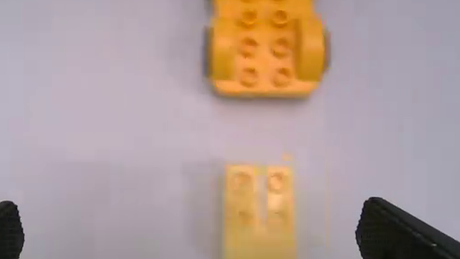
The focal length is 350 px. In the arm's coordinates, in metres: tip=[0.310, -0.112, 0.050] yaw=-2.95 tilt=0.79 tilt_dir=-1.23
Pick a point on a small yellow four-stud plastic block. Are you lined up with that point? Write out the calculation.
Small yellow four-stud plastic block: pixel (258, 199)
Going straight down, the gripper lands at: (216, 214)
Gap right in the image ≈ 0.020 m
Gap up in the image ≈ 0.007 m
Image right, in the arm's axes = (cos(yaw), sin(yaw)) = (cos(-2.95), sin(-2.95)) = (-0.982, -0.190)
Image up, in the arm's axes = (-sin(yaw), cos(yaw)) = (0.190, -0.982)
Move = gap right × image right + gap up × image up = 0.020 × (-0.982, -0.190) + 0.007 × (0.190, -0.982) = (-0.018, -0.011) m
New position = tip + move = (0.310, -0.112) + (-0.018, -0.011) = (0.292, -0.123) m
Length of the move = √((-0.018)² + (-0.011)²) = 0.021 m
Lined up (within 0.02 m)? 0.021 ≥ 0.02, so no
